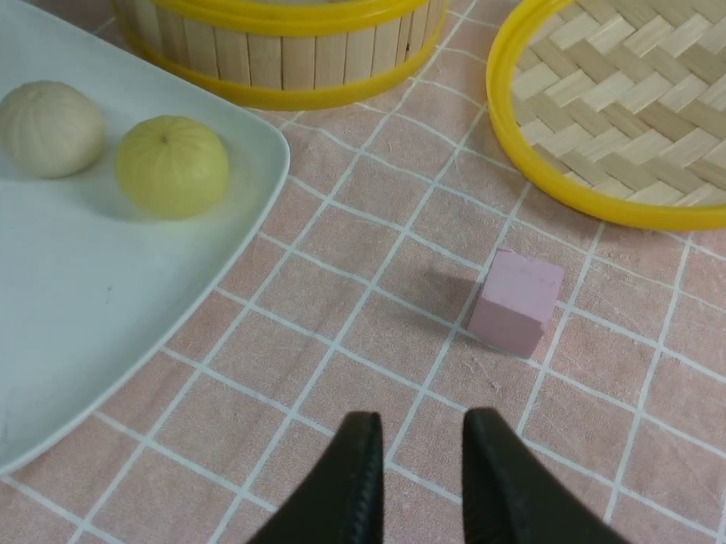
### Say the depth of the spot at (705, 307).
about 36.9 centimetres

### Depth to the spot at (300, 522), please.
about 8.0 centimetres

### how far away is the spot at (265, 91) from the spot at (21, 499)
about 25.6 centimetres

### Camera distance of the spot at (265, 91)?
about 42.1 centimetres

